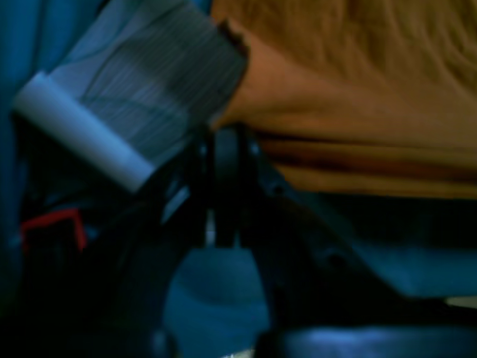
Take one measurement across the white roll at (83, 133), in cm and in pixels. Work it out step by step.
Real span ≈ 2.0 cm
Edges: (70, 150), (97, 118)
Span in pixels = √((97 - 70)² + (150 - 118)²) = 42 px
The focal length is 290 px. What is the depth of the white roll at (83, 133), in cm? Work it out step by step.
Depth = focal length × real span / span in pixels = 290 × 2.0 / 42 = 13.8 cm
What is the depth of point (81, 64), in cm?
15.0
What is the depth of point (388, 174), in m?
0.182
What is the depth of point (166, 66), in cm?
16.3
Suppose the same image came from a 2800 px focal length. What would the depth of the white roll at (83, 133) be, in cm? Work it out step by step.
Depth = focal length × real span / span in pixels = 2800 × 2.0 / 42 = 133.3 cm
